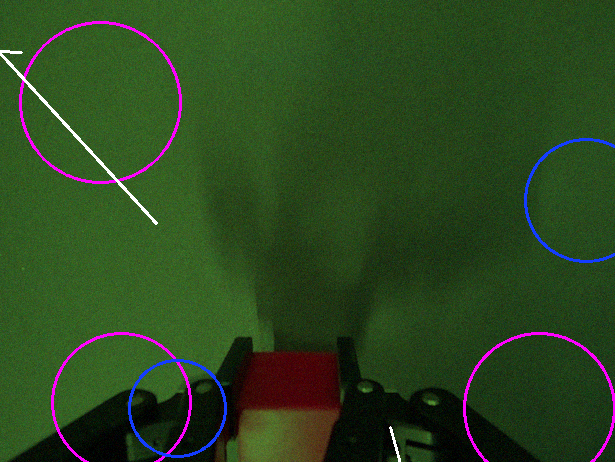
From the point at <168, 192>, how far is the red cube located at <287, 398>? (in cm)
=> ~9.9 centimeters
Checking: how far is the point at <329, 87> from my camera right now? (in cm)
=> Approximately 14.9 centimeters.
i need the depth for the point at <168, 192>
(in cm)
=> Approximately 16.2 centimeters.
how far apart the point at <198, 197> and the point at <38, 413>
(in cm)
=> That's roughly 15.1 centimeters.
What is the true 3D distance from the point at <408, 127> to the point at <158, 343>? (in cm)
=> roughly 15.4 centimeters
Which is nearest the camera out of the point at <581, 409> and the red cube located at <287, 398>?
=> The red cube located at <287, 398>, I think.
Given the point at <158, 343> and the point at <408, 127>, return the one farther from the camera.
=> The point at <158, 343>, I'd say.
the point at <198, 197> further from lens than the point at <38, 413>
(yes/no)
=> No
